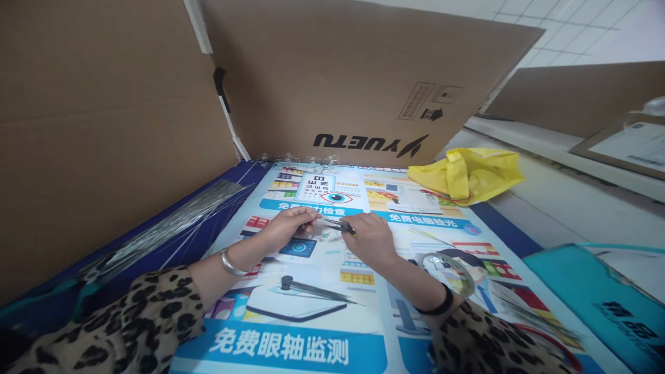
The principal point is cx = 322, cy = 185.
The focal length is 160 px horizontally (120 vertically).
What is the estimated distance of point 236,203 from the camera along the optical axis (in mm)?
389

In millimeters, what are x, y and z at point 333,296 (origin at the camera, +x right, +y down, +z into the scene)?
(16, 221, 246)

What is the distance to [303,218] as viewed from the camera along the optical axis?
0.948 feet

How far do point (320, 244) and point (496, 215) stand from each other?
518 mm

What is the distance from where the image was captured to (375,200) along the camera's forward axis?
1.466 feet

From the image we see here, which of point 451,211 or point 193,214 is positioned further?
point 451,211

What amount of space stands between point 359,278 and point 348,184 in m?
0.309

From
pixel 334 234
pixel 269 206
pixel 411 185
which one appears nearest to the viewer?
pixel 334 234

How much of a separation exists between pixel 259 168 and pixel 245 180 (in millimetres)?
94

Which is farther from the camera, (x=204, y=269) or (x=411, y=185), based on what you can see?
(x=411, y=185)

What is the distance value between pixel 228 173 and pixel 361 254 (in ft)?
1.507

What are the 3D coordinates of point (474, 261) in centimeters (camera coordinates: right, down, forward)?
(29.3, 19.6, 31.6)

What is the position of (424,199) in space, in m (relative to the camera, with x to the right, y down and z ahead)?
(0.295, 0.054, 0.473)

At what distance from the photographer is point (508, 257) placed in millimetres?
332

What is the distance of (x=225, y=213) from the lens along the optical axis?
0.360 metres

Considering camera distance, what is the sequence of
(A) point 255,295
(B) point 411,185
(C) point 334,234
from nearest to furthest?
(A) point 255,295
(C) point 334,234
(B) point 411,185

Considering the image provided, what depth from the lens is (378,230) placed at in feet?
0.845

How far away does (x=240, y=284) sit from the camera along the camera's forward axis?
0.804ft

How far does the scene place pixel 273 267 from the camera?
272mm

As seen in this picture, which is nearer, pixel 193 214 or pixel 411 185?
pixel 193 214

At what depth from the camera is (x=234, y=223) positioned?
338 millimetres

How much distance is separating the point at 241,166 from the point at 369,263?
50.4 centimetres

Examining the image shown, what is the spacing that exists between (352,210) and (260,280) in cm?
25.4
